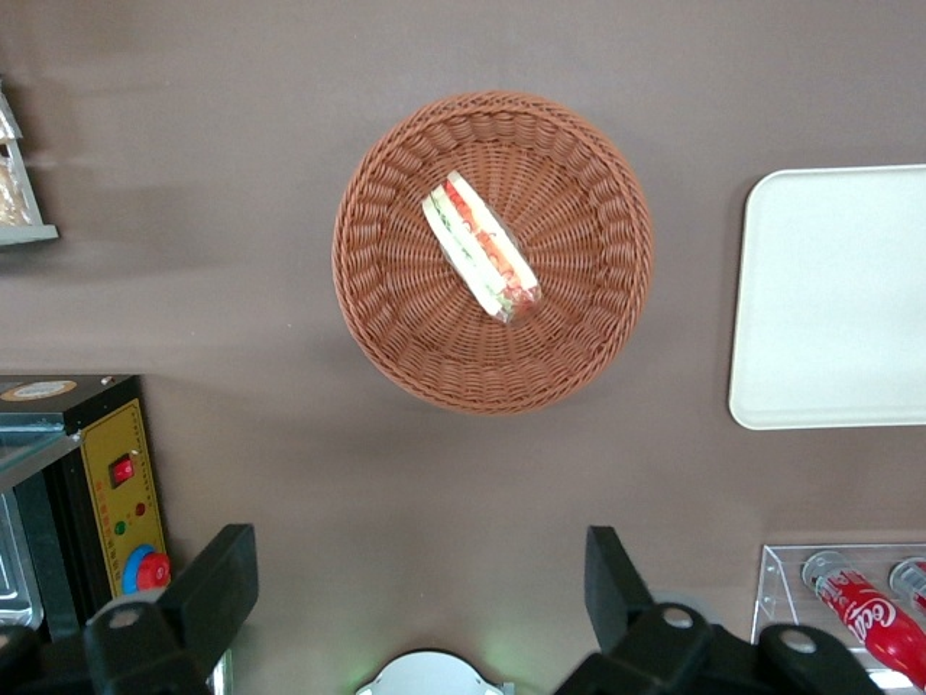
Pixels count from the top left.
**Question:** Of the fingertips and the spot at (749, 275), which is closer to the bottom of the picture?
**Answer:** the fingertips

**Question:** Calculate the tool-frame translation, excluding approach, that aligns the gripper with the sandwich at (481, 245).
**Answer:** right 2.6 cm and up 9.1 cm

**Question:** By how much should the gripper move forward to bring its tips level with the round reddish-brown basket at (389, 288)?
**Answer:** 41.4 cm

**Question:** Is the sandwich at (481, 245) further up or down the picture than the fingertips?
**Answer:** up

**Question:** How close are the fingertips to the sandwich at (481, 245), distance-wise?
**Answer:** 33.9 cm

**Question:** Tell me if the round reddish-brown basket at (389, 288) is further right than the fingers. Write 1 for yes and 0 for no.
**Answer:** 0

